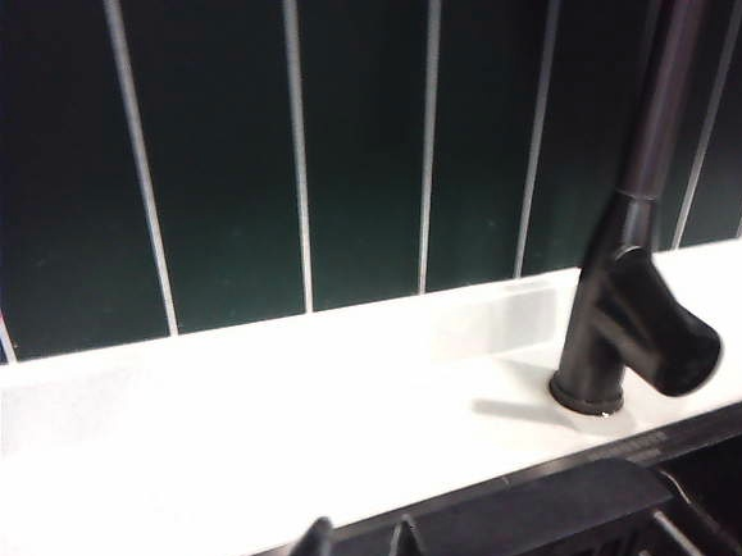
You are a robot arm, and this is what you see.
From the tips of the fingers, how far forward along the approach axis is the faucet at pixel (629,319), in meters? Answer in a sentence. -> Measured along the approach axis, the fingertips are short of the faucet at pixel (629,319) by 0.212 meters.
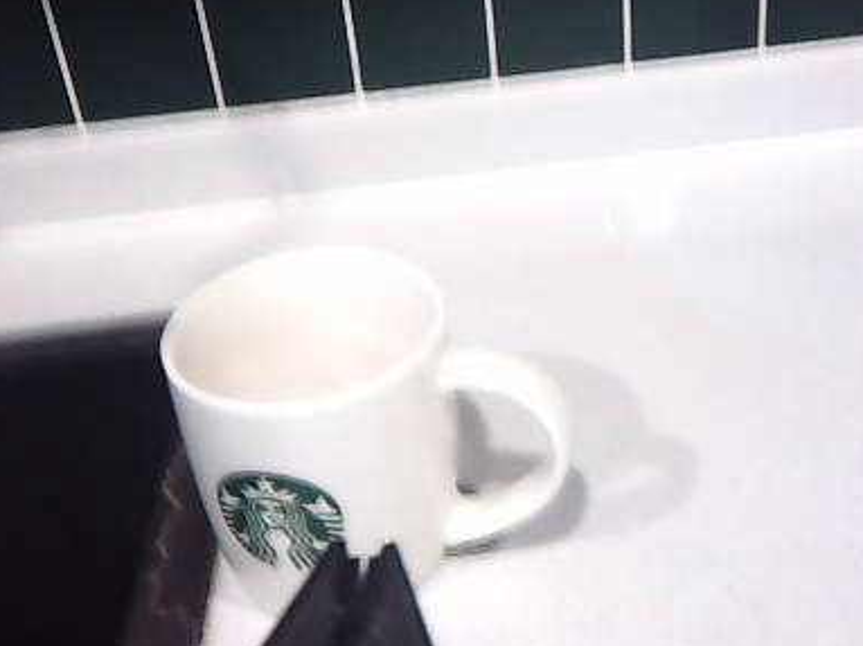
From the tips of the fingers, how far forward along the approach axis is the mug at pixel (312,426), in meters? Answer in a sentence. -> Measured along the approach axis, the fingertips are short of the mug at pixel (312,426) by 0.143 meters.
